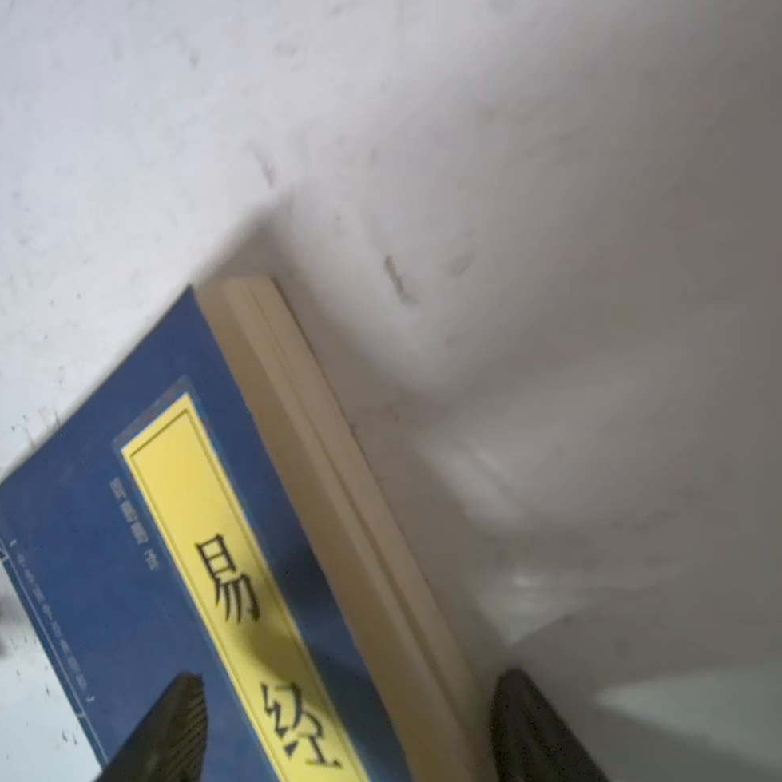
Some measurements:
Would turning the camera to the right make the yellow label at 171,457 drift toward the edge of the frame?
yes

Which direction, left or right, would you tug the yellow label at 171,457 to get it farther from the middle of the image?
left

